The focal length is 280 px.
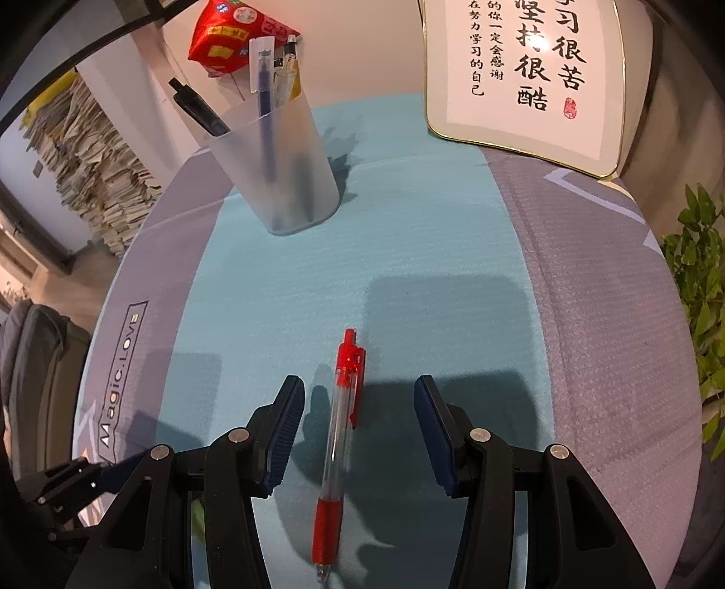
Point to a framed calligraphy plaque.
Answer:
(526, 77)

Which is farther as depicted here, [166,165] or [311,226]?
[166,165]

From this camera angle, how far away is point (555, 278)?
5.55 inches

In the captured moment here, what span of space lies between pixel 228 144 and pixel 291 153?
3.9 centimetres

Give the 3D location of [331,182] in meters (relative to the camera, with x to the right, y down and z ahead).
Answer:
(-0.021, -0.092, 0.188)

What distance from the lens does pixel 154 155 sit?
0.514 metres

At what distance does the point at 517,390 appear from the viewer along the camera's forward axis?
0.120 m

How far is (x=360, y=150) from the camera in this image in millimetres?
238

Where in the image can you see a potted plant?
(698, 272)

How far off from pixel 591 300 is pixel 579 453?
0.091 meters

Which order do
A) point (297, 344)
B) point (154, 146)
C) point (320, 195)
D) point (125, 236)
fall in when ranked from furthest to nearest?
point (125, 236)
point (154, 146)
point (320, 195)
point (297, 344)

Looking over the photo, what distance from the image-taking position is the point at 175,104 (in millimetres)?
397

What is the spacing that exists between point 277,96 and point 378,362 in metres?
0.155

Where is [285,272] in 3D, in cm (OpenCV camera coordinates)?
(-5.1, -2.5, 18.6)

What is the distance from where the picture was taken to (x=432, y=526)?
0.324 ft

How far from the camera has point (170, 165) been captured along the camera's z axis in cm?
55.6

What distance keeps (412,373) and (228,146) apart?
0.164 m

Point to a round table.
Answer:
[612,317]

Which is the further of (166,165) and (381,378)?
(166,165)

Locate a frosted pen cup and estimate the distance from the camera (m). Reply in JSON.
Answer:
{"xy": [281, 168], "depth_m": 0.151}

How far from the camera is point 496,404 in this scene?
120 millimetres
